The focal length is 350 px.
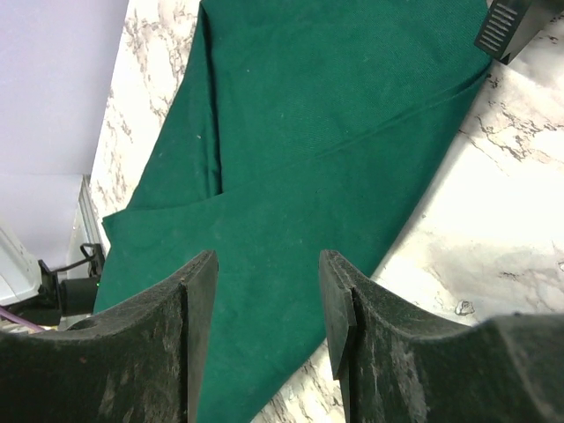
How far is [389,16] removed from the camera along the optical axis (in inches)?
7.54

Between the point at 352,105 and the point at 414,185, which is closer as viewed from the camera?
the point at 414,185

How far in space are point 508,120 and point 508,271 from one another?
66 mm

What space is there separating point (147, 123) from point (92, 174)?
1.048 ft

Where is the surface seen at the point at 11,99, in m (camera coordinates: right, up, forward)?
(-0.472, 0.198, 0.595)

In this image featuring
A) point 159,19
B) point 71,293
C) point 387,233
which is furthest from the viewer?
point 71,293

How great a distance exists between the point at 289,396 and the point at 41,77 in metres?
0.66

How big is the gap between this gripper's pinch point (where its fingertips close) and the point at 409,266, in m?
0.08

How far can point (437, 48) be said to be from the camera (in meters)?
0.17

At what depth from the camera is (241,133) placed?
296 millimetres

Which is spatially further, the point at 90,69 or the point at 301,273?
the point at 90,69

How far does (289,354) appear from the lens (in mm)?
228

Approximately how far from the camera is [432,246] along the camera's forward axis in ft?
0.57

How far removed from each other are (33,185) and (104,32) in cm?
35.4

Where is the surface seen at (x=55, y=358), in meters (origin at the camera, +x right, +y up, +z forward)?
(-0.030, -0.019, 0.045)

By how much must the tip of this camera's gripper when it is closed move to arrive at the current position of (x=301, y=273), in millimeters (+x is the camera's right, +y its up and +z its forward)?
(19, -23, 88)

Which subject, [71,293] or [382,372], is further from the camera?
[71,293]

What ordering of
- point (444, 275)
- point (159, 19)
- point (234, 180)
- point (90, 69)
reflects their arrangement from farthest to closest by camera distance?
1. point (90, 69)
2. point (159, 19)
3. point (234, 180)
4. point (444, 275)

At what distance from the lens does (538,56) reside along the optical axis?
141 millimetres

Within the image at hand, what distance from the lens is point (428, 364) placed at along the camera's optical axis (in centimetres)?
4.9

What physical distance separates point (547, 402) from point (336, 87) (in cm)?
21.3

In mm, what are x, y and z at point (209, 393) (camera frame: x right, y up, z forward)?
(-56, -135, 257)

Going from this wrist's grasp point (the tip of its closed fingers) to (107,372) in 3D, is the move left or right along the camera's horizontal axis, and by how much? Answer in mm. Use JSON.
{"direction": "left", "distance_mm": 21}

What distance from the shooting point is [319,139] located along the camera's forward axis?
0.23 meters

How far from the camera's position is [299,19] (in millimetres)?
248

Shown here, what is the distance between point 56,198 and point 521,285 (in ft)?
2.84

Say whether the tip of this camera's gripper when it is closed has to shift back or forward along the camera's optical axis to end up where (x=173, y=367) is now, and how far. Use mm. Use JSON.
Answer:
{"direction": "back", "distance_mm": 63}
